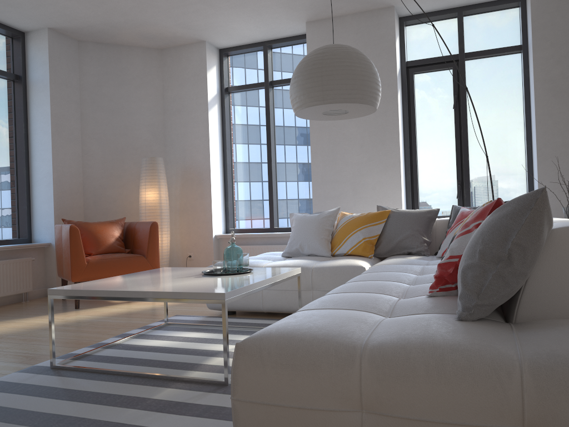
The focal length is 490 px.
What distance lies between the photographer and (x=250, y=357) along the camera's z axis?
1506 mm

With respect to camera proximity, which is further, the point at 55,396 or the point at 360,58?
the point at 360,58

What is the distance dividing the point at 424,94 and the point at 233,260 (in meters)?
3.55

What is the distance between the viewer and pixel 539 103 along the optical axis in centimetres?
478

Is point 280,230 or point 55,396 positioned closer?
point 55,396

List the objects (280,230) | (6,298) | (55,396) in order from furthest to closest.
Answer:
(280,230) > (6,298) > (55,396)

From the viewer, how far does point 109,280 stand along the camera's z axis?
2986 mm

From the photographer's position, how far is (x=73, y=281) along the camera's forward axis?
4.58m

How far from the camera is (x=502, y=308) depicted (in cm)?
209

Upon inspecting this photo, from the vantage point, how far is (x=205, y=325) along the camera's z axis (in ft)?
11.7

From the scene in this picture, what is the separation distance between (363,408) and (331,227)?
10.0 feet

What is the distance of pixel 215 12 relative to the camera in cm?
527

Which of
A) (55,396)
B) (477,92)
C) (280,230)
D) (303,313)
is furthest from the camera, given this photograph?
(280,230)

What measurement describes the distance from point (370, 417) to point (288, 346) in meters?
0.30

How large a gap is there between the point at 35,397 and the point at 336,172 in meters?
3.91

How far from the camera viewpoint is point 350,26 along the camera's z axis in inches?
214

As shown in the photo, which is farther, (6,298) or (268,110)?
(268,110)

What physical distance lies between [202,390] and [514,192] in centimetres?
428

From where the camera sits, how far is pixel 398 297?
2.26 metres

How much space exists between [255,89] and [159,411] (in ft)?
16.3

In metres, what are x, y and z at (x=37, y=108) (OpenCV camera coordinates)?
(-2.78, -1.18, 5.55)

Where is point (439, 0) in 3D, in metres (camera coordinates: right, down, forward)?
(1.63, -2.24, 5.18)

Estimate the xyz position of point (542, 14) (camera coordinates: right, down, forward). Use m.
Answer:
(2.49, -1.93, 4.77)
